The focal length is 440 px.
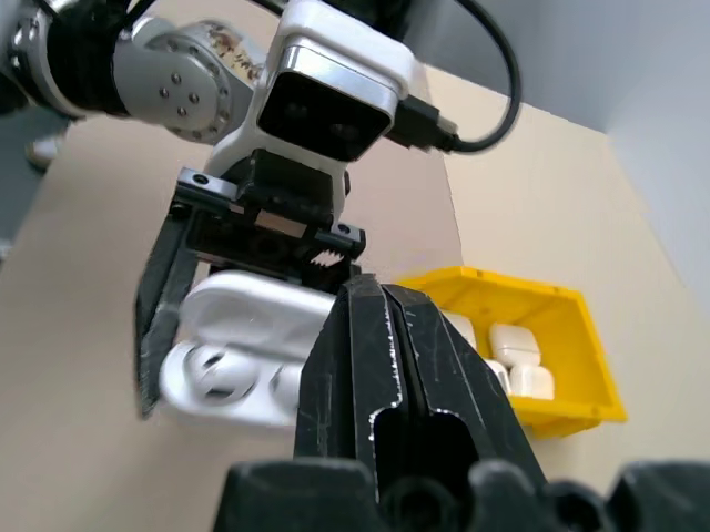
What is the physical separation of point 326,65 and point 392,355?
97mm

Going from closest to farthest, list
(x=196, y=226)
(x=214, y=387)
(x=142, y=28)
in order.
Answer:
(x=214, y=387) → (x=196, y=226) → (x=142, y=28)

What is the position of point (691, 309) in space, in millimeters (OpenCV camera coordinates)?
(495, 63, 625)

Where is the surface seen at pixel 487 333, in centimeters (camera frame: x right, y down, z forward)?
(13.0, 6.3, 40.9)

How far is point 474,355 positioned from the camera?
70mm

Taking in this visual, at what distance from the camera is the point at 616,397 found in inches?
14.74

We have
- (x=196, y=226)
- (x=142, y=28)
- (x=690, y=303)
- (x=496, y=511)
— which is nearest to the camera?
(x=496, y=511)

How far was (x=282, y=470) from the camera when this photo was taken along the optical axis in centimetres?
4.7

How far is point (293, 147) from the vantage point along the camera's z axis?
15.7 centimetres

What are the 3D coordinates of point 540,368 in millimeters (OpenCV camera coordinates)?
(172, 92, 391)

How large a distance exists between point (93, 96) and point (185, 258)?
6.27 inches

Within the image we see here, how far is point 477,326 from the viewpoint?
1.316ft

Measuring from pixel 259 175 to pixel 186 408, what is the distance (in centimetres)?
7.8

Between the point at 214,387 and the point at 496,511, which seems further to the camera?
the point at 214,387

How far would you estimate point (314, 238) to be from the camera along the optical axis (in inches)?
6.38

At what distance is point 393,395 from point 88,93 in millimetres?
264

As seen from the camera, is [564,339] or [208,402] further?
[564,339]

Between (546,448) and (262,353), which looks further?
(546,448)

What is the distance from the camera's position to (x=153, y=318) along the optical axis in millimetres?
133

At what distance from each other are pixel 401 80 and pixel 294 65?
0.035 metres

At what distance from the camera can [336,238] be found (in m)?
0.168

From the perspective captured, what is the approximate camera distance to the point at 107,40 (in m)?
0.224
